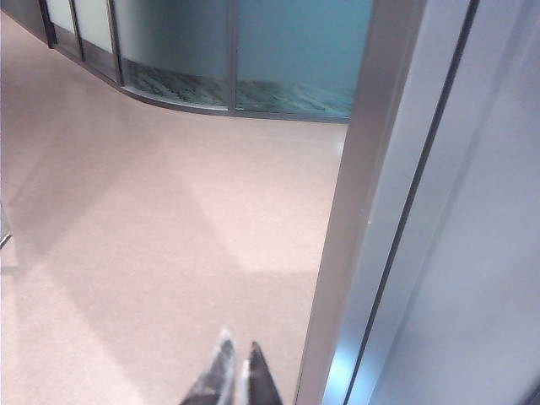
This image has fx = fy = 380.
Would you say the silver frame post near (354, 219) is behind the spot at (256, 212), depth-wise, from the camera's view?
no

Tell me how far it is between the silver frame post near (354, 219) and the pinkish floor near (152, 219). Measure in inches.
55.6 in

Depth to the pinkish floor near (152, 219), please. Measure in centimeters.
156.8 cm

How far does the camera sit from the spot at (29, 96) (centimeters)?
253.5 cm

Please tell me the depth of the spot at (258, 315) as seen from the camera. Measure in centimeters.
120.8 cm

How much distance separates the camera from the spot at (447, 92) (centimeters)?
20.8 cm

